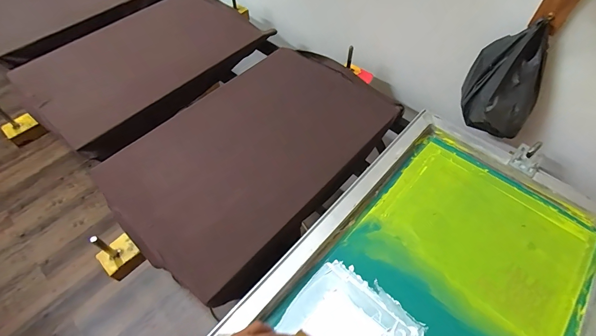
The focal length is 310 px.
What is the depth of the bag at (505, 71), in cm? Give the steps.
Endpoints: (543, 18), (497, 137)
Actual size ≈ 26.9 cm
Apparent size = √((543 - 497)² + (137 - 18)²) = 128 px
Depth = focal length × actual size / apparent size = 310 × 26.9 / 128 = 65.1 cm
